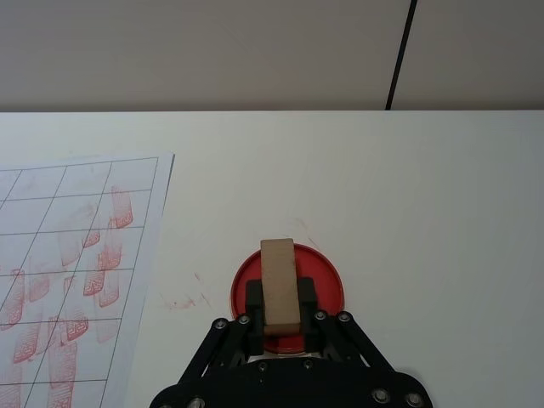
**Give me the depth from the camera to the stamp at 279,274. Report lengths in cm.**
17.3 centimeters.

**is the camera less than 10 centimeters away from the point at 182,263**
No.

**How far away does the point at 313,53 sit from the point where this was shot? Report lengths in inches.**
10.1 inches.

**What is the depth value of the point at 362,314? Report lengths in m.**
0.201 meters.

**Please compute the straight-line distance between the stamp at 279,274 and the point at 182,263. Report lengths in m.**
0.085 meters.

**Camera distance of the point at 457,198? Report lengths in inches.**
9.3 inches.

